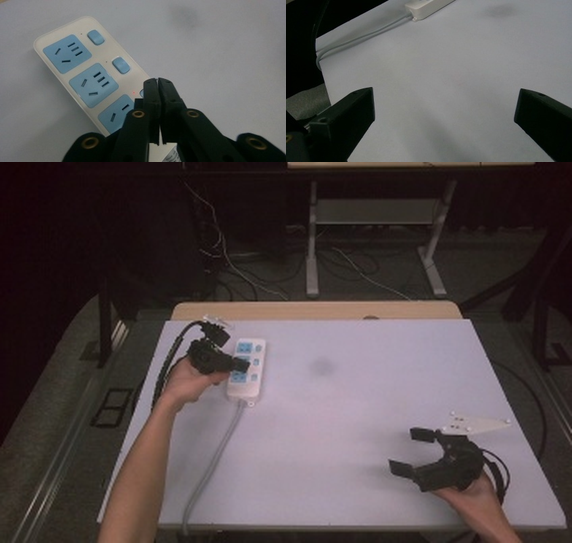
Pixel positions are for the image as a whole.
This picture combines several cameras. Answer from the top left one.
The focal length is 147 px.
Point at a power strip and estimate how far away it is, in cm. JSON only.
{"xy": [91, 83], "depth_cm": 13.8}
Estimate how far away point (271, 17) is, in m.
0.292
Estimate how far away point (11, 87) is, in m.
0.149
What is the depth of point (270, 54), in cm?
25.3
